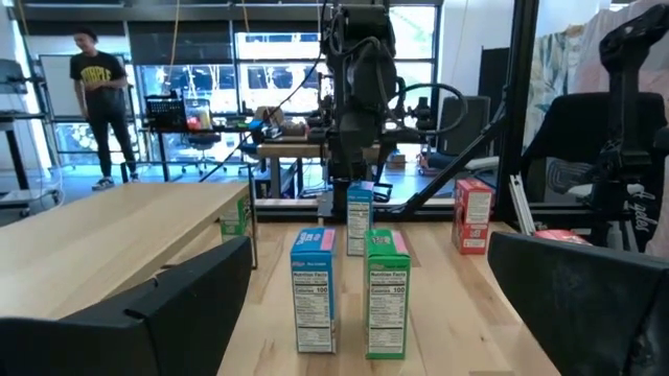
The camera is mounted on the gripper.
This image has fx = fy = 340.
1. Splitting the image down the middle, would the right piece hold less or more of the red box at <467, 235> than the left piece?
more
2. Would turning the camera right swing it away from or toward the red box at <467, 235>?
toward
